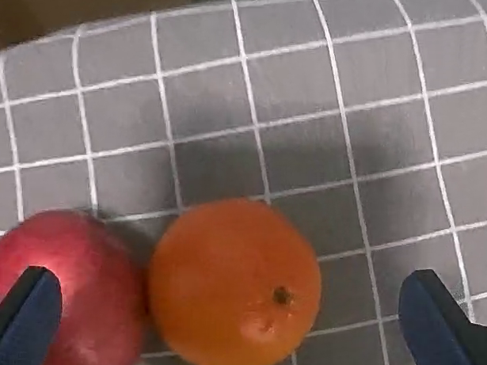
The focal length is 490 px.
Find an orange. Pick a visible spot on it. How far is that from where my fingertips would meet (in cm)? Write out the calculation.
Where the fingertips would meet: pixel (235, 283), depth ≈ 12.9 cm
Orange: pixel (235, 277), depth ≈ 15.9 cm
Ahead = object depth − fingertip depth = 15.9 − 12.9 = 3.0 cm
Right of the fingertips ≈ 0.0 cm
Down from the fingertips ≈ 0.6 cm
Total distance = √(ahead² + right² + down²) = √(3.0² + 0.0² + 0.6²) = 3.1 cm
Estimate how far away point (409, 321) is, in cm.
10.4
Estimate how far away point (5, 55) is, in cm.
23.1
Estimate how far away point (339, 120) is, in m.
0.22
